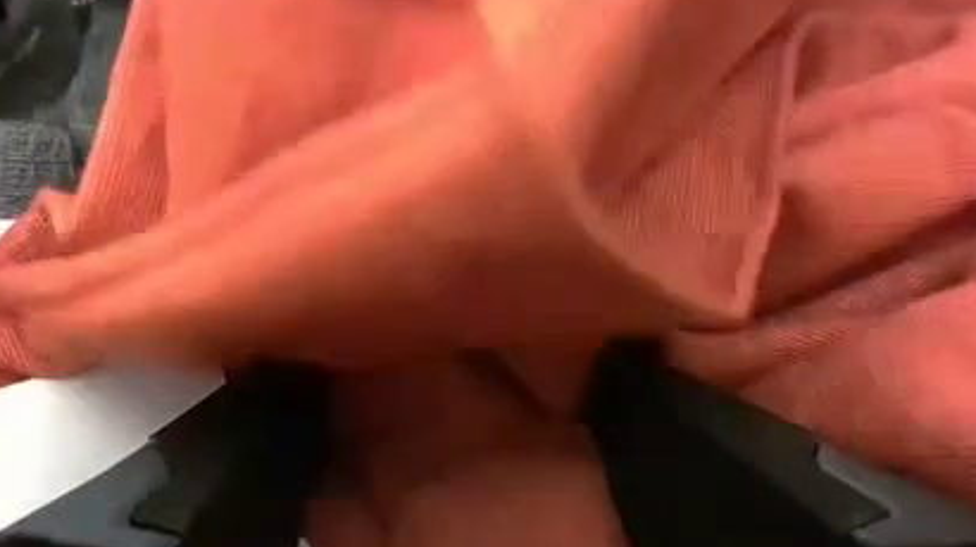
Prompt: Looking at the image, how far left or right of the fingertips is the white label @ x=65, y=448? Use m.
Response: About 0.045 m to the left.

